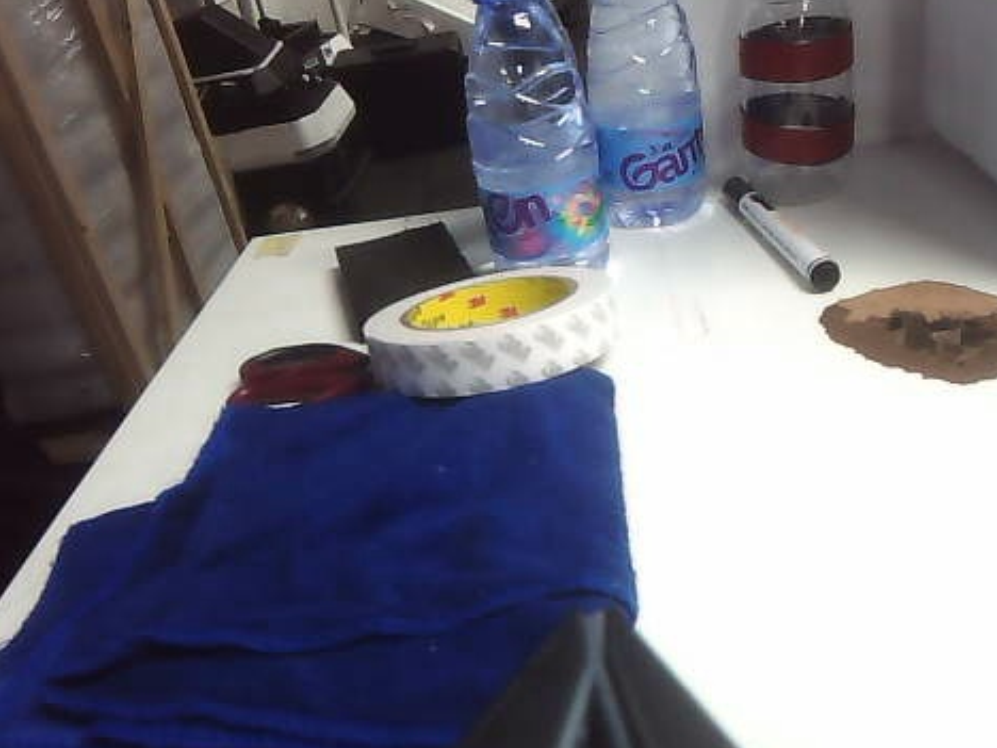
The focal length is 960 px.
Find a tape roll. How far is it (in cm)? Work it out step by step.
Location: (501, 331)
Endpoints: (374, 359), (609, 307)
Size in pixels = √((609 - 374)² + (359 - 307)²) = 241 px
True size ≈ 10.6 cm
Distance from the camera = focal length · true size / size in pixels = 960 · 10.6 / 241 = 42.2 cm
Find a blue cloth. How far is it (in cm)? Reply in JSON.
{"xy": [250, 653], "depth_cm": 31.6}
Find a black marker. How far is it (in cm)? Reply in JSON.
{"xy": [799, 252], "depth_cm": 49.9}
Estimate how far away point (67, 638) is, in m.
0.323
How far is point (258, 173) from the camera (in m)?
2.769
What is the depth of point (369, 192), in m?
3.047
